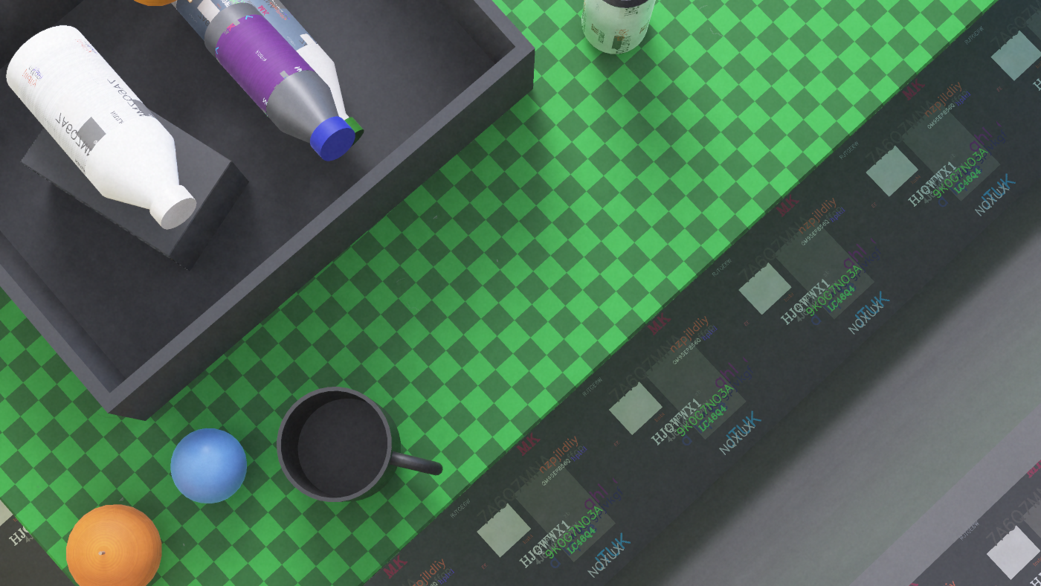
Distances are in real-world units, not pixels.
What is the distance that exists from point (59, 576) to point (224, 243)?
0.75 m

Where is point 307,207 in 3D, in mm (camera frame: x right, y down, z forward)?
(-167, -68, 1299)

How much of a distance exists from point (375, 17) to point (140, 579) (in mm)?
472

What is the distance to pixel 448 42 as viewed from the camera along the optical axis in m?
1.31

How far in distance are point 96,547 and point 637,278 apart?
456 millimetres

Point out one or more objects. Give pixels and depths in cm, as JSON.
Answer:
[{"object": "bottle", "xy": [100, 123], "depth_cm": 114.4}, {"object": "ball", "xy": [208, 465], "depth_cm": 122.0}]

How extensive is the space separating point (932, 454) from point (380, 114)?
1.816 feet

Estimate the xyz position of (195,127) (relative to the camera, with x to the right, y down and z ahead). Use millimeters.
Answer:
(-257, -131, 1306)

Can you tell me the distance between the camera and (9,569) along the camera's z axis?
1.89 metres

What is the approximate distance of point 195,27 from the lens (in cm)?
127.3

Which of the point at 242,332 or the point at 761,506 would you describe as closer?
the point at 242,332

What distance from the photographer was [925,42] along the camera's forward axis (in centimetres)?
132.0

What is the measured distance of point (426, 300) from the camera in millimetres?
1293

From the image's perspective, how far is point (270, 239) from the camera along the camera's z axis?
1295 millimetres

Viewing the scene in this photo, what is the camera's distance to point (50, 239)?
1295 millimetres

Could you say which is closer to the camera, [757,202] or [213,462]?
[213,462]

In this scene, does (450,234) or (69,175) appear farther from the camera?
(450,234)

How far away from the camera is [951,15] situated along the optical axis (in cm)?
132.3
